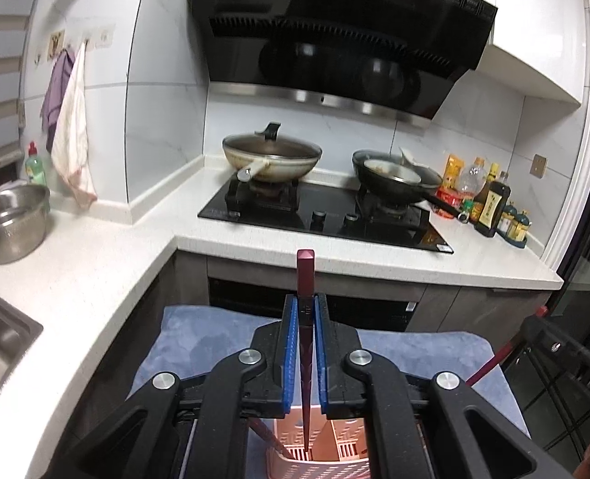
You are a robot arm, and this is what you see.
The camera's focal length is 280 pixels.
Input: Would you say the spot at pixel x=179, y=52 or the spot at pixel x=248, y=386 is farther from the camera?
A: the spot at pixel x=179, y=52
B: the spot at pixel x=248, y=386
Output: A
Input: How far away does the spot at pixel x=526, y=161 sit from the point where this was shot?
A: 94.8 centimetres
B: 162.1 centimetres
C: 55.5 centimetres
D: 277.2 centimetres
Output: A
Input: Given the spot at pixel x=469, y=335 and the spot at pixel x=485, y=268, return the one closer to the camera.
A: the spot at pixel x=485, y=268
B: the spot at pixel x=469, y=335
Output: B
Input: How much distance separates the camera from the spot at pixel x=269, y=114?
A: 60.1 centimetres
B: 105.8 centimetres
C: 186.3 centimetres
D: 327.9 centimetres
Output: B
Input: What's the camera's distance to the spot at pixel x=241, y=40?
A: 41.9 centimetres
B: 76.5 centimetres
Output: B
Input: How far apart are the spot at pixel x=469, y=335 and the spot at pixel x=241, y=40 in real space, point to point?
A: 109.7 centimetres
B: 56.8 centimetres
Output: A
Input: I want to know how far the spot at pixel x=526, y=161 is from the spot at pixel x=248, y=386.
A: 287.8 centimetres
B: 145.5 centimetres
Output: B
